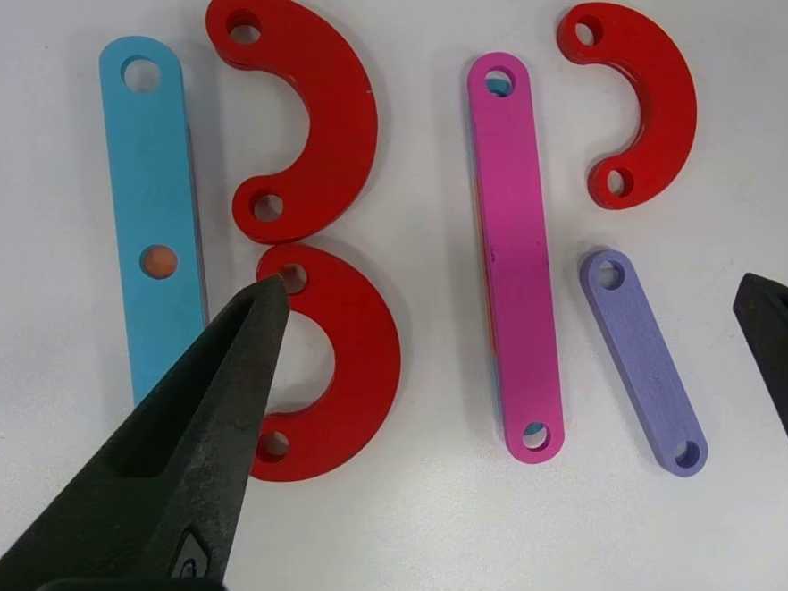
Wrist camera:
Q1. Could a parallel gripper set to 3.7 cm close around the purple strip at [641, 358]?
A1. yep

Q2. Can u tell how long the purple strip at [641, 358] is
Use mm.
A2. 88 mm

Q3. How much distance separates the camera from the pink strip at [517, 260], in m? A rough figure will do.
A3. 0.19 m

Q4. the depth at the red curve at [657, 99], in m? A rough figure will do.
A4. 0.20 m

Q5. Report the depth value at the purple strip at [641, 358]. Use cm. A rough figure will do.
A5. 20 cm

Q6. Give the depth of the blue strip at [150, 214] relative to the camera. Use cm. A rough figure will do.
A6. 16 cm

